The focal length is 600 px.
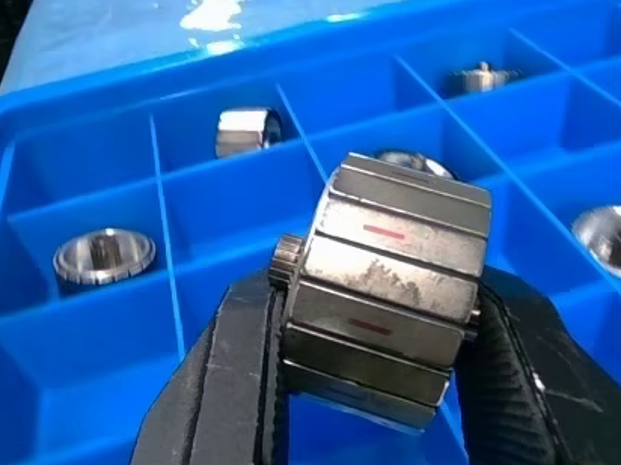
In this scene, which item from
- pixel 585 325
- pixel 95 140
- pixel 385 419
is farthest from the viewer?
pixel 95 140

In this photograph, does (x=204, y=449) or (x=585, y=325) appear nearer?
(x=204, y=449)

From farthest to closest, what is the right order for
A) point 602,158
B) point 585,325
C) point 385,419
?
1. point 602,158
2. point 585,325
3. point 385,419

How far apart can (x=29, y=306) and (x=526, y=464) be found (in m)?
0.17

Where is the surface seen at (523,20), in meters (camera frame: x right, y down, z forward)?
(0.096, -0.096, 0.266)

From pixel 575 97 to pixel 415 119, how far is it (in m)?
0.07

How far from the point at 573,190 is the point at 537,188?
0.01m

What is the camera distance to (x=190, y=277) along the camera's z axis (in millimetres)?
173

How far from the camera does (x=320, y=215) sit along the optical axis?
0.09 m

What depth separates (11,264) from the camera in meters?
0.19

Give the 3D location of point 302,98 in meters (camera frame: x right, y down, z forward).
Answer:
(-0.004, -0.058, 0.255)

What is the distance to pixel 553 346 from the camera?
0.07m

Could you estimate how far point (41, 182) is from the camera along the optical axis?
23.5 centimetres

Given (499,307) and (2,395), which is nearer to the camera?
(499,307)

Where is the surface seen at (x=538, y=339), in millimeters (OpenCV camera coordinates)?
(28, 13, 74)

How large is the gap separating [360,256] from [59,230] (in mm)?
151

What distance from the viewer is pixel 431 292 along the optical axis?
0.08 metres

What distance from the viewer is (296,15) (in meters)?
0.41

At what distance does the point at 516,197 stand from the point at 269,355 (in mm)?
136

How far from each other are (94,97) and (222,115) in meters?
0.05

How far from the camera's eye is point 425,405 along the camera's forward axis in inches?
3.27

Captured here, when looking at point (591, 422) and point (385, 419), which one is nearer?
point (591, 422)

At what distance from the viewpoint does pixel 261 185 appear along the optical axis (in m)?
0.22
